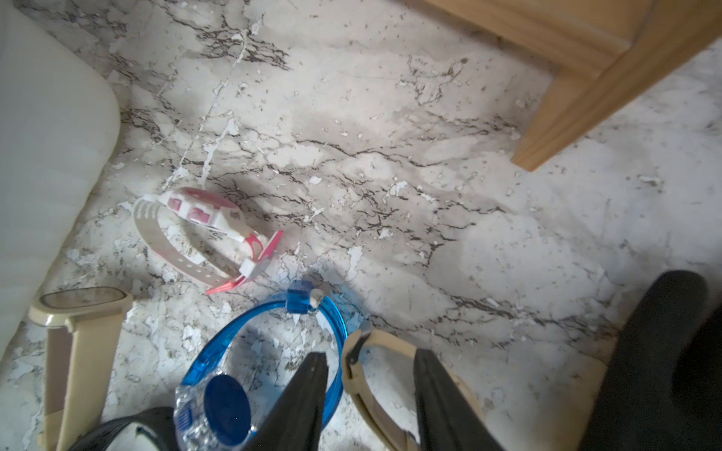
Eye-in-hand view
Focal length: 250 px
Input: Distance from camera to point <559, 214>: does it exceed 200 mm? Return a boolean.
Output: False
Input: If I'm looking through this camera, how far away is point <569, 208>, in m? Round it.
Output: Relative to the camera, point <569, 208> sits at a depth of 0.13 m.
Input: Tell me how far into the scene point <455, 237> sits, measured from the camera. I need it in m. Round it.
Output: Point <455, 237> sits 0.14 m from the camera.
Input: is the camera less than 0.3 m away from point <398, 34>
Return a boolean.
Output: True
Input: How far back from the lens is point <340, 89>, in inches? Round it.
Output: From the viewpoint of this photo, point <340, 89> is 6 in away.
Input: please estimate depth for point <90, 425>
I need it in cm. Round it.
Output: Point <90, 425> has a depth from the camera of 13 cm.
